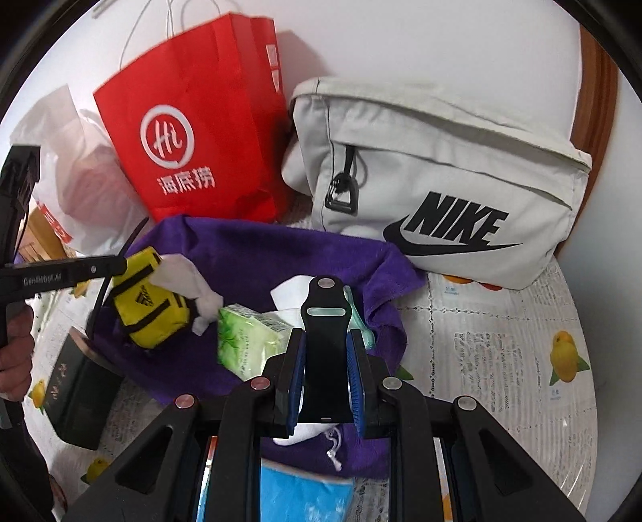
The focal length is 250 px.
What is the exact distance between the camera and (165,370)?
18.6 cm

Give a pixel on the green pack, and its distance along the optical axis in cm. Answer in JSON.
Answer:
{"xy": [244, 337], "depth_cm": 16.8}

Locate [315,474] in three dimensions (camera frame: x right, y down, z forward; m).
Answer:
(-0.006, 0.118, 0.110)

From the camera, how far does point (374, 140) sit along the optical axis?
0.181m

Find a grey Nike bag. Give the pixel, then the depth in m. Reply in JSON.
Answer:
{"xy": [441, 180], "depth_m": 0.180}

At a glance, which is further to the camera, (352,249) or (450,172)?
(352,249)

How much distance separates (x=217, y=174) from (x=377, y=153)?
7.22 inches

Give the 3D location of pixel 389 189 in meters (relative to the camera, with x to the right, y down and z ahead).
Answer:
(0.054, -0.072, 0.198)

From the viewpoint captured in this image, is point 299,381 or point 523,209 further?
point 523,209

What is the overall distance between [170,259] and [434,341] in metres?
0.281

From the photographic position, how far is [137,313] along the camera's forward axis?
200mm

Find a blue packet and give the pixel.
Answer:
(304, 494)

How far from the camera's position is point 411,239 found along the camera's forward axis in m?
0.218

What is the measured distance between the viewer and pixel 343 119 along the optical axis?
18.3 centimetres

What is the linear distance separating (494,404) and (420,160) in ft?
0.730

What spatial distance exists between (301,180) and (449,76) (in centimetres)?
25.6

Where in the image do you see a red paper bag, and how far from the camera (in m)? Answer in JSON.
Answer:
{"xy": [192, 152], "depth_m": 0.229}

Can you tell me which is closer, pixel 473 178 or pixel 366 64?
pixel 473 178

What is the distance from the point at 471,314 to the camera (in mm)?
220

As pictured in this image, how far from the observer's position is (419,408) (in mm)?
62

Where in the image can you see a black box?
(80, 394)

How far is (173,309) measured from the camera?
8.32 inches
